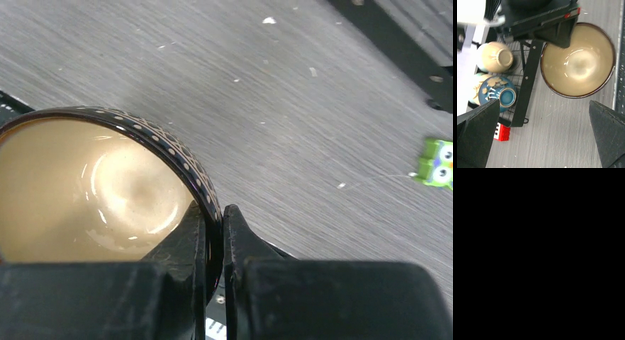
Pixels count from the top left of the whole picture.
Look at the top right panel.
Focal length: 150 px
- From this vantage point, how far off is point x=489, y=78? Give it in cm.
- approx. 46.8cm
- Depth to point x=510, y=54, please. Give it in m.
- approx. 0.534m
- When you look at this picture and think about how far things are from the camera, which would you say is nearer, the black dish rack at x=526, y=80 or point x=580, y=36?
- point x=580, y=36
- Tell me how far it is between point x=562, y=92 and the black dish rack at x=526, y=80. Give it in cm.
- approx. 23.4cm
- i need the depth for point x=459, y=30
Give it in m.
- approx. 0.163m
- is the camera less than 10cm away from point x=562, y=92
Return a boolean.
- false
